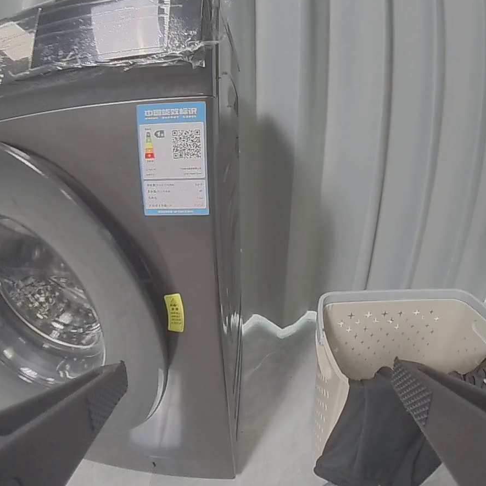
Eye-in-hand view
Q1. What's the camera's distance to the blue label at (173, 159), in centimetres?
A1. 26.2 centimetres.

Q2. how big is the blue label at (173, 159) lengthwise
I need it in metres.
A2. 0.107 metres.

